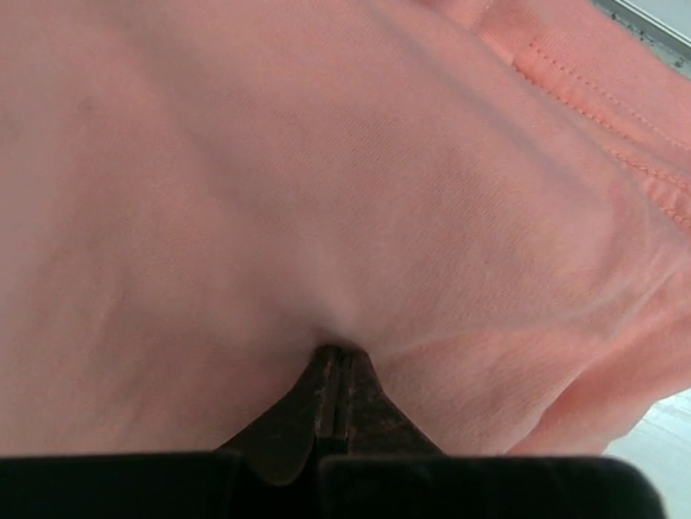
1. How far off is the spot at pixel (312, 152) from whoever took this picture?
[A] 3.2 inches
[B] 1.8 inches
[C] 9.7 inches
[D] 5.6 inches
D
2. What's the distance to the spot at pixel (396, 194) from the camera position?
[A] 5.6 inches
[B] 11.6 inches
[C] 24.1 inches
A
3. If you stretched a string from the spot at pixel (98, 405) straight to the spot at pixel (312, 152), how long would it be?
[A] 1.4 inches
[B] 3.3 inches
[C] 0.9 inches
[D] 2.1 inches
B
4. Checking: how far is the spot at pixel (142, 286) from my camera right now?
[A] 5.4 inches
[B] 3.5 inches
A
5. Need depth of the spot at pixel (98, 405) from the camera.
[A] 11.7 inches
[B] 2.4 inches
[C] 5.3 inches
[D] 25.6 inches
C
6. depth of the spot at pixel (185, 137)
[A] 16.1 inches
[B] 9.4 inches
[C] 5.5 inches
C
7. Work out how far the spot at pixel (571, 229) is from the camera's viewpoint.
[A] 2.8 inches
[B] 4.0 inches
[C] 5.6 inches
C
